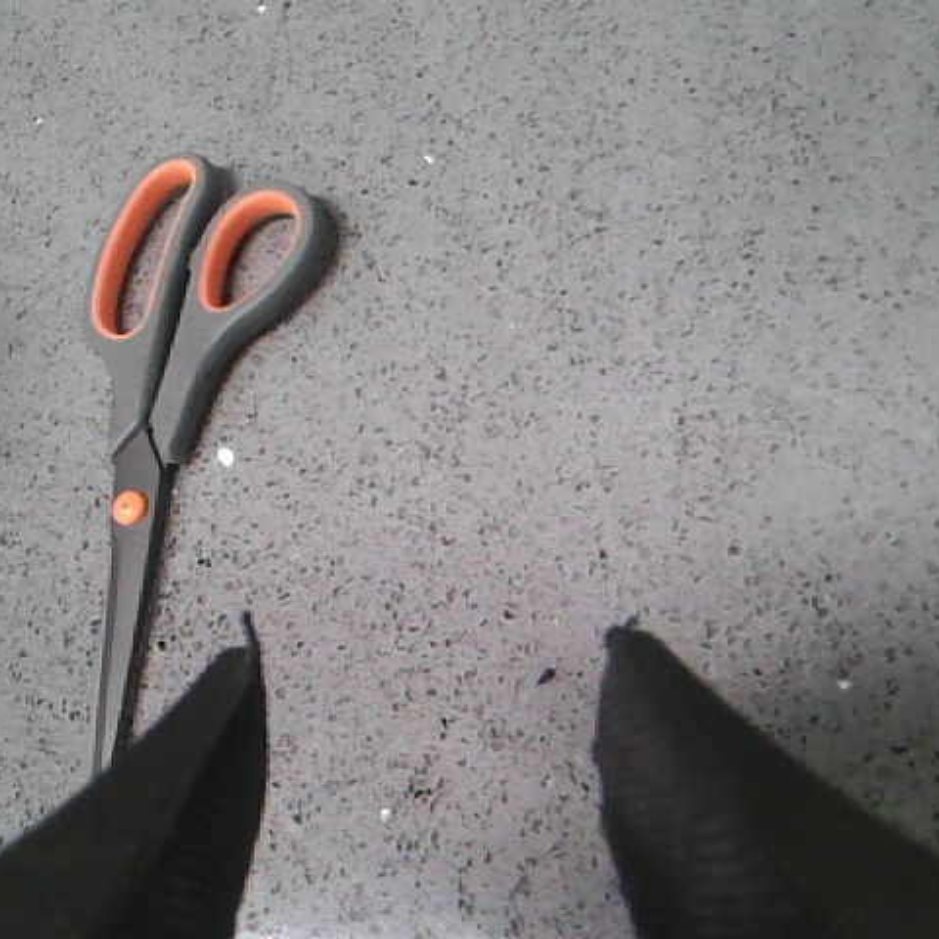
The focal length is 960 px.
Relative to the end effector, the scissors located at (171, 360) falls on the left.
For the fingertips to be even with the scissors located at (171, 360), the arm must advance 17.9 centimetres.
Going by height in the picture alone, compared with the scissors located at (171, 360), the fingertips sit lower.
